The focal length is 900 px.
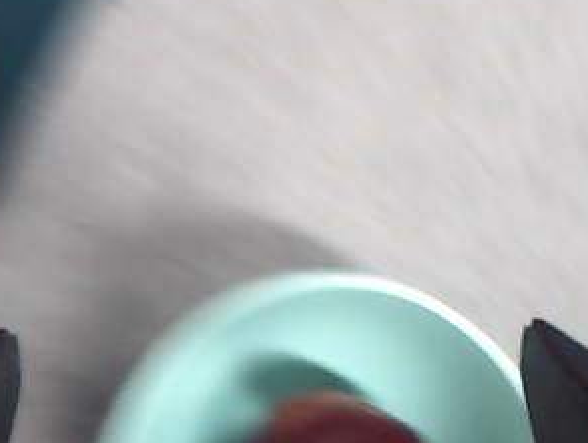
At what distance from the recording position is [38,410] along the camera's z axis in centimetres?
27.7

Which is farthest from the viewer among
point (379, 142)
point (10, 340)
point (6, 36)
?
point (379, 142)

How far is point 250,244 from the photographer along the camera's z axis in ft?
0.96

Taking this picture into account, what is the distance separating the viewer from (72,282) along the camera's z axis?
0.28m

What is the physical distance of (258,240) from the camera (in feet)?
0.97

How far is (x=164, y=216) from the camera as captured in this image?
0.952ft

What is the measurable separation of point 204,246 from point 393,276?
0.06 meters

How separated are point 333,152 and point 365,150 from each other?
0.43 inches

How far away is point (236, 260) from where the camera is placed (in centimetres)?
29.2

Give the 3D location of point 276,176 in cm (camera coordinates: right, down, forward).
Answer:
(-0.6, -1.5, 29.8)

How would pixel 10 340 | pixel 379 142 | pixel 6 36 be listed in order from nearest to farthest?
pixel 10 340, pixel 6 36, pixel 379 142

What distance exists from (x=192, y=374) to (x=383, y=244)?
0.08m

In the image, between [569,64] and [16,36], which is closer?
[16,36]

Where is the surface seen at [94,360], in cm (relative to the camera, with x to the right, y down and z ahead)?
(-6.1, 4.2, 28.2)

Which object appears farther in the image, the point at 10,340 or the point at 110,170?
the point at 110,170

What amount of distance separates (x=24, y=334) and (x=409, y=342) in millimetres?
116

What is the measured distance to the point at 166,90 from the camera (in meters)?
0.30

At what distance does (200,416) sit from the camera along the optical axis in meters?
0.28

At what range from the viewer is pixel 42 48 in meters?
0.29

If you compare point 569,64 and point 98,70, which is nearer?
point 98,70

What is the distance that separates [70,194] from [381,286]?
105 mm

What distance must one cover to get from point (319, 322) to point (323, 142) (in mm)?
65

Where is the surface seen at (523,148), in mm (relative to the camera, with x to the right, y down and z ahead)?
(79, -25, 313)
